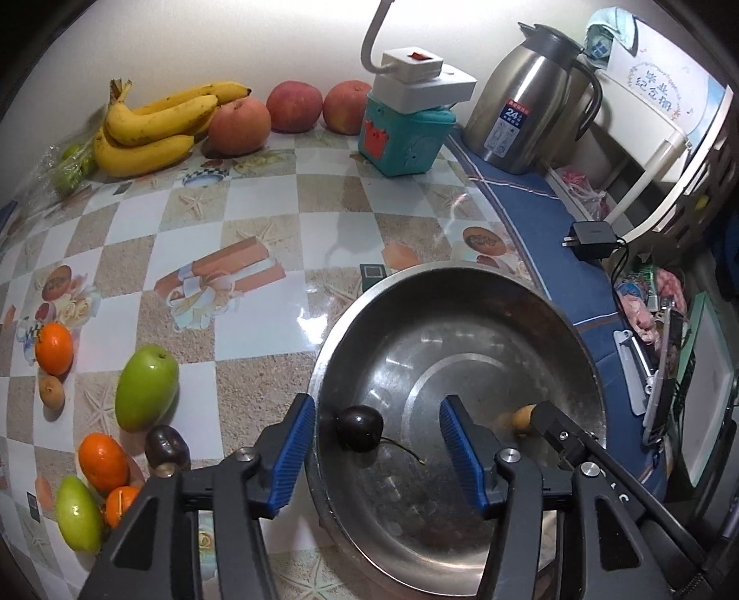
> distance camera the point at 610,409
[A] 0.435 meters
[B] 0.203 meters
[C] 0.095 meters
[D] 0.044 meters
B
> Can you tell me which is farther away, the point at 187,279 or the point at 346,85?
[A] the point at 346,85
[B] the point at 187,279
A
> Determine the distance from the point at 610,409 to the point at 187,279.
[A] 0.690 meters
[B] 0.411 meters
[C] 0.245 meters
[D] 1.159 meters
B
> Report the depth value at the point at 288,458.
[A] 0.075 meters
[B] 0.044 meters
A
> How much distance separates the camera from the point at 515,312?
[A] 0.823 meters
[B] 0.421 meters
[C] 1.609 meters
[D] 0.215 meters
D
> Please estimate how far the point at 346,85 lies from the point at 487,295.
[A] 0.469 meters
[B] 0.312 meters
B
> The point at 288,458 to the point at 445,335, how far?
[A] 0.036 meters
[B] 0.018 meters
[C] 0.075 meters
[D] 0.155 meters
D
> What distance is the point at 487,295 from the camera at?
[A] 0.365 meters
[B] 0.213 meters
B
